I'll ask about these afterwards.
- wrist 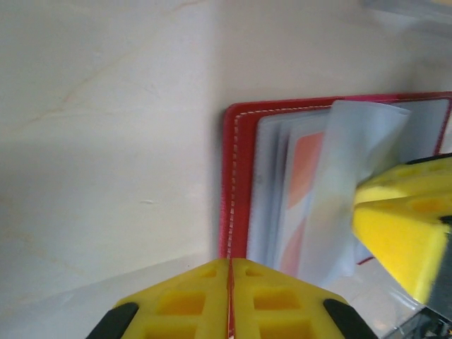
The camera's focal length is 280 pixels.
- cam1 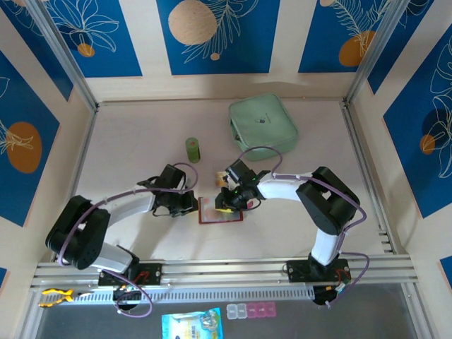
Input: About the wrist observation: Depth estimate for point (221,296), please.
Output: 0.066 metres or so.
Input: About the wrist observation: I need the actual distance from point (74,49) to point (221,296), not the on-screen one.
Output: Just about 0.068 metres.
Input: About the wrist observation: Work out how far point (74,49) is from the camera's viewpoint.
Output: Roughly 0.064 metres from the viewpoint.
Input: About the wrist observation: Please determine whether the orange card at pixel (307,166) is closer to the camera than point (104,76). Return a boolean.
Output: false
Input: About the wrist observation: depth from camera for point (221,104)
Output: It's 0.090 metres away.
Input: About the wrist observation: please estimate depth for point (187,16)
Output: 0.075 metres from the camera.
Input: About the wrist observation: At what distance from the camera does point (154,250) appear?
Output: That's 0.095 metres.
